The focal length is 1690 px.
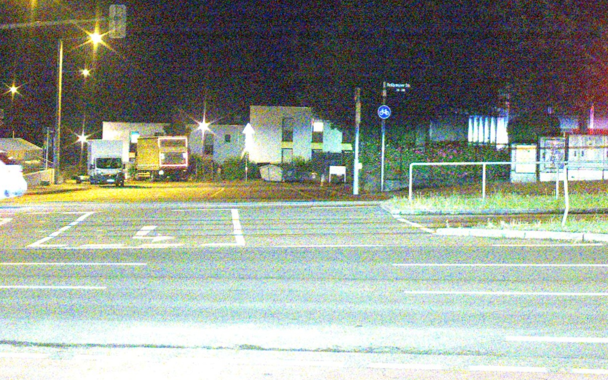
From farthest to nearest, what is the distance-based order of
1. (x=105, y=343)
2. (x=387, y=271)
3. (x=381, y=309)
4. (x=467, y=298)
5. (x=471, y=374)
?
(x=387, y=271) > (x=467, y=298) > (x=381, y=309) > (x=105, y=343) > (x=471, y=374)

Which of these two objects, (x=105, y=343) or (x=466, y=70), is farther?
(x=466, y=70)

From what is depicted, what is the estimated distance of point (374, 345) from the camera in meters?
13.1

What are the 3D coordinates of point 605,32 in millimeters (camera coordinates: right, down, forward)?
(9118, -4739, 50919)

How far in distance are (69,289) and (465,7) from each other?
42.6 m

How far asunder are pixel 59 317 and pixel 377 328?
274 cm

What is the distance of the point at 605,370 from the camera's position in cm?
1189

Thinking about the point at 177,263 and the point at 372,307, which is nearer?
the point at 372,307

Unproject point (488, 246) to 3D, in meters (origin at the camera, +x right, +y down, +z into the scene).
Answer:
(2.56, 0.78, 23.48)

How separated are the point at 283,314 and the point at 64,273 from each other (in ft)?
15.7

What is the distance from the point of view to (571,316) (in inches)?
601

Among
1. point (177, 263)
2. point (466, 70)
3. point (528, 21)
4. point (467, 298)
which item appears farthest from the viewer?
point (466, 70)

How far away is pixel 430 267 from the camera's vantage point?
66.0 ft

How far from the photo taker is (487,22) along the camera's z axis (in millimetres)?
58909

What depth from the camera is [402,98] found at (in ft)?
192

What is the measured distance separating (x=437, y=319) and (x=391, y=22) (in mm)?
44331

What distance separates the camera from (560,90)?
2026 inches

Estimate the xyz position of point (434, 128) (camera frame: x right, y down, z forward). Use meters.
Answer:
(4.70, -2.21, 60.73)

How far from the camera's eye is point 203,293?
1681 cm

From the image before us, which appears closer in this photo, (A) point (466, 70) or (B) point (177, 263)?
(B) point (177, 263)

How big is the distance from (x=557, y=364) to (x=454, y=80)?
46154mm

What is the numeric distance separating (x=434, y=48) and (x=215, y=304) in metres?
42.8

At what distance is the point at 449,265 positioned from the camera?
20.2m
